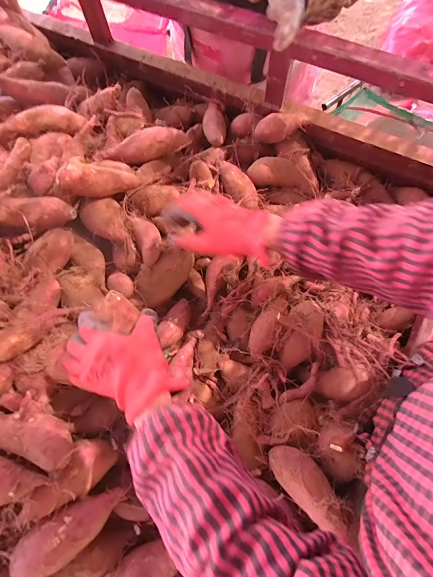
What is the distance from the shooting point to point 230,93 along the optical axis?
679 mm

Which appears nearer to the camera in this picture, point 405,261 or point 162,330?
point 405,261

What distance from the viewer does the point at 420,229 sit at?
33.8 centimetres

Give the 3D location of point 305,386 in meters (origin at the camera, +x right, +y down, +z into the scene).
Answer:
(0.140, 0.155, 0.492)

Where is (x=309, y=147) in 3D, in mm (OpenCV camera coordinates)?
(202, -308, 682)

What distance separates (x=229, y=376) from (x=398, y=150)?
1.784 ft

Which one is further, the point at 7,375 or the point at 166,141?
the point at 166,141

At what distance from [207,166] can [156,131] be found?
0.115 meters

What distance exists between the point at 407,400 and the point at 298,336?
0.616ft

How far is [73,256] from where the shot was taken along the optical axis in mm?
536

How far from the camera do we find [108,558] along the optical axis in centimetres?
42.2

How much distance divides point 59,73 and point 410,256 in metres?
0.838

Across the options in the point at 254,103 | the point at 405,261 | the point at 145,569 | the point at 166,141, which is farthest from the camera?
the point at 254,103

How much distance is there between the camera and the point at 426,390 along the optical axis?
0.308 metres

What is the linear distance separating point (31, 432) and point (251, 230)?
371mm

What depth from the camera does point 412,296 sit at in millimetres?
378

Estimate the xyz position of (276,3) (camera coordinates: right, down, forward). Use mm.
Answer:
(77, -369, 404)

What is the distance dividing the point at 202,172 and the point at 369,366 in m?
0.454

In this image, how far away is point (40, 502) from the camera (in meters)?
0.382

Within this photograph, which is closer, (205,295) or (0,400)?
(0,400)

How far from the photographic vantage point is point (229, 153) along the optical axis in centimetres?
67.6

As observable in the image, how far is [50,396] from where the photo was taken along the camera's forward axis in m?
0.453

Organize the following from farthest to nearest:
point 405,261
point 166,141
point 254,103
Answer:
1. point 254,103
2. point 166,141
3. point 405,261
